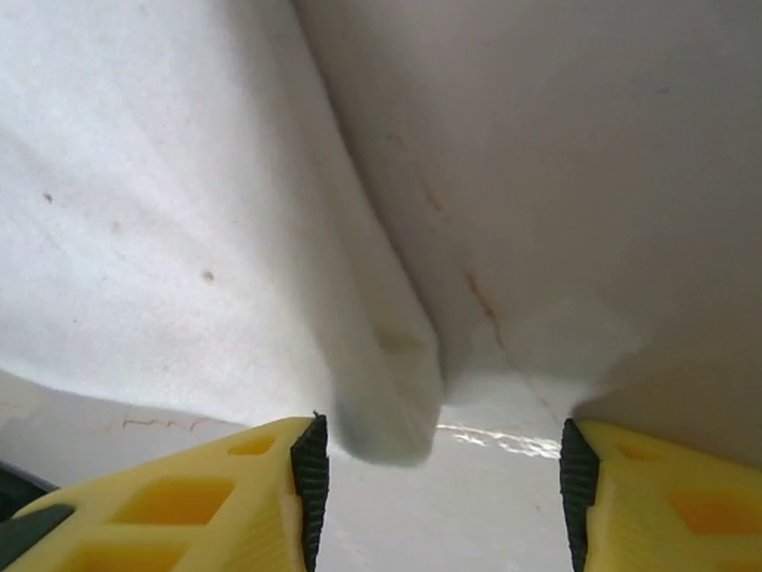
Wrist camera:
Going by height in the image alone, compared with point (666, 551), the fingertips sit higher.
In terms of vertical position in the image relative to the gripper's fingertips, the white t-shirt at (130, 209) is further up.
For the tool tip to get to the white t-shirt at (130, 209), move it 6.8cm left, 2.2cm up and 4.4cm forward.
